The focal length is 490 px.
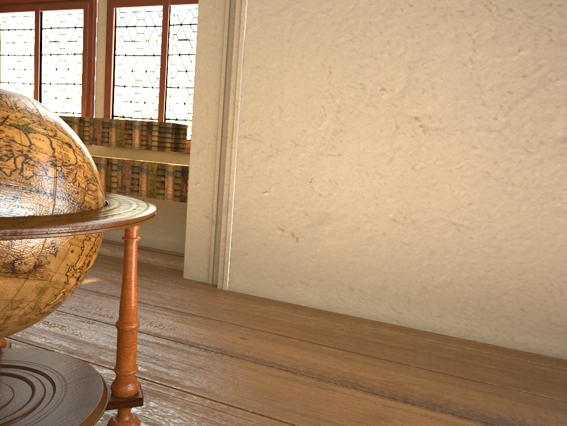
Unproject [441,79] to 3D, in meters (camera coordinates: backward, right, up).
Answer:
(-3.48, 1.12, 1.02)

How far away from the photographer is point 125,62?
571 cm

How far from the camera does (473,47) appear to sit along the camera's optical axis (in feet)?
11.1

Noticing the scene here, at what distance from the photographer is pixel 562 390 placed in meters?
2.86

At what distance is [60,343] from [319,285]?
1.95m

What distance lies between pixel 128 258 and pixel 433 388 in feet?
6.02

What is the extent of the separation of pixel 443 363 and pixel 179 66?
4.12 meters

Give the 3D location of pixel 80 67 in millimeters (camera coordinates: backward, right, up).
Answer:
(-5982, -2480, 1891)

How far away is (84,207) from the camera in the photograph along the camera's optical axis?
5.32 feet

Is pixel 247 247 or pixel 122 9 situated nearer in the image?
pixel 247 247

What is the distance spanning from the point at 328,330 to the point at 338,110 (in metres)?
1.66

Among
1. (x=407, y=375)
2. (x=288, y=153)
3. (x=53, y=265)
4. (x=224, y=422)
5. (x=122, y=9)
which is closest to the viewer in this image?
(x=53, y=265)

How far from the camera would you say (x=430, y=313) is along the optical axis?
3.67 m

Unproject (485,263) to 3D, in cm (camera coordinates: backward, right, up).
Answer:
(-348, 144, -29)

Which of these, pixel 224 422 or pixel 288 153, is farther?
pixel 288 153

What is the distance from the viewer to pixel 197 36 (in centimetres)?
431

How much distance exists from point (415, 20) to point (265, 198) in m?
1.76

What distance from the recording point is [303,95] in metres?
3.89

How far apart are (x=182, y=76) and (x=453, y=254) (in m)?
3.53

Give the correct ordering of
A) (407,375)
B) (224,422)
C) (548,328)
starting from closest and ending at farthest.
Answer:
(224,422) → (407,375) → (548,328)

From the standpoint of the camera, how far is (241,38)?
4.03 meters

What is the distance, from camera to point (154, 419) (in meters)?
2.22

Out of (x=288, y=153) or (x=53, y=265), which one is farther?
(x=288, y=153)
